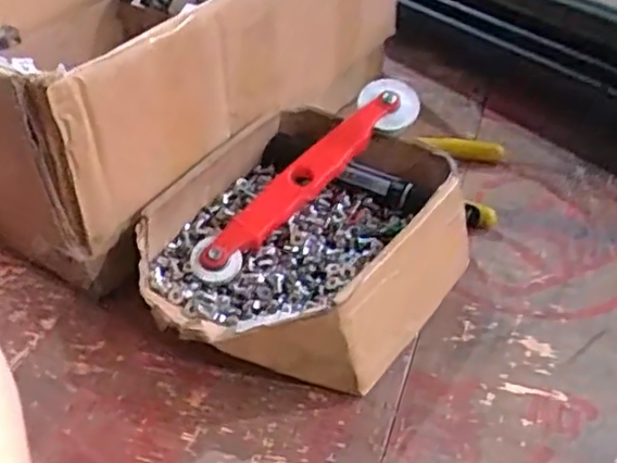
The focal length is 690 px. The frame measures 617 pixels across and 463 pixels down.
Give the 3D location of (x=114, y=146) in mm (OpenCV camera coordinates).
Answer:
(-111, -49, 394)

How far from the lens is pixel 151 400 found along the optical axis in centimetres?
39.8

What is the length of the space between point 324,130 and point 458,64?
24.8 cm

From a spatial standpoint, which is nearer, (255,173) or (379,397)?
(379,397)

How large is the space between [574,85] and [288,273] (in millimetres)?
318

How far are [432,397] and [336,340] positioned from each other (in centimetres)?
7.4

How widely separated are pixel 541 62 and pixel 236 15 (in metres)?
0.304

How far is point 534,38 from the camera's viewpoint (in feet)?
1.980

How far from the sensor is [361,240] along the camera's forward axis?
0.456 meters

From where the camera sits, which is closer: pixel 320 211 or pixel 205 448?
pixel 205 448

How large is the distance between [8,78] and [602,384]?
36.6 centimetres

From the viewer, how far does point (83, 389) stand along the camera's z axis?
40.3 centimetres

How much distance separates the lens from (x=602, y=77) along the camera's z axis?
1.878 feet

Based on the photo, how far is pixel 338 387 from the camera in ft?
1.275

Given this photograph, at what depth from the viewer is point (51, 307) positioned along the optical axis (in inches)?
17.66

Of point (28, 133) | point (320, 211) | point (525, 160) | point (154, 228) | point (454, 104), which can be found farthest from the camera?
point (454, 104)

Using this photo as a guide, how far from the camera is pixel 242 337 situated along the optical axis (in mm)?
371

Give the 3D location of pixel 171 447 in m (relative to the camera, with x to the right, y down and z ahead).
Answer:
(-0.075, 0.117, 0.374)

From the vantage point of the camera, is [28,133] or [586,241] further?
[586,241]

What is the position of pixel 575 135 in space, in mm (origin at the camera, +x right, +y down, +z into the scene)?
(234, -84, 611)

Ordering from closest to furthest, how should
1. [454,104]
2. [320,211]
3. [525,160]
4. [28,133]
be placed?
[28,133] → [320,211] → [525,160] → [454,104]

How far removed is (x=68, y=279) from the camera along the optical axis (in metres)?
0.459

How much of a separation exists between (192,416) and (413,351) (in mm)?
137
